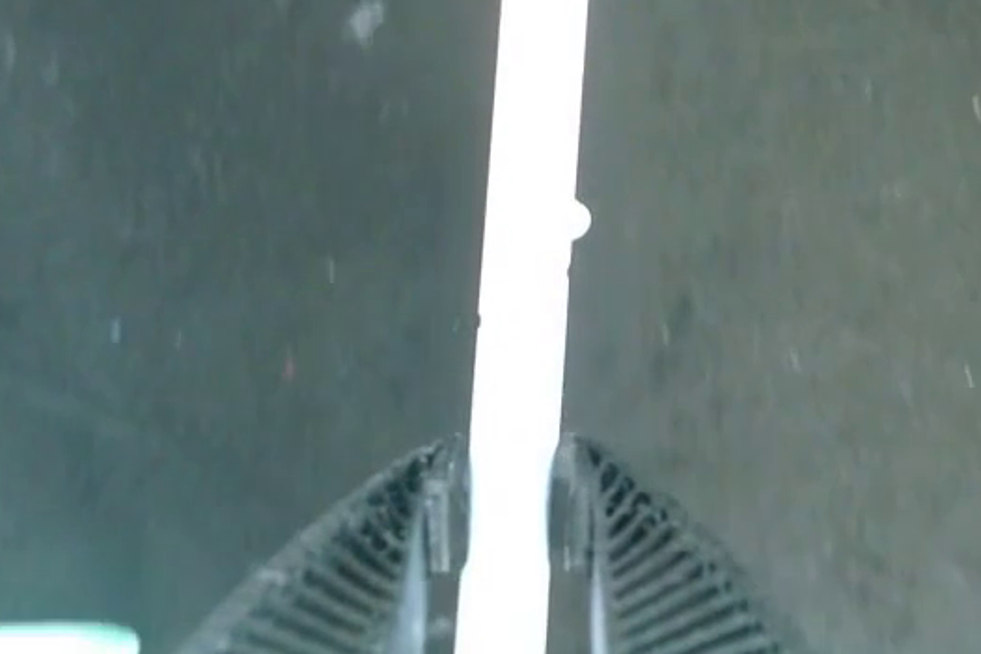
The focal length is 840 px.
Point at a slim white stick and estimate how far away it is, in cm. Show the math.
Location: (536, 217)
Opposite edges: (477, 339), (563, 345)
Size in the image = √((563 - 477)² + (345 - 339)²) = 86 px
True size ≈ 1.4 cm
Distance = focal length × true size / size in the image = 840 × 1.4 / 86 = 13.7 cm
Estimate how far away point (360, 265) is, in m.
0.19
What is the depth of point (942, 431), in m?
0.18
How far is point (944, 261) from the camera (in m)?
0.18
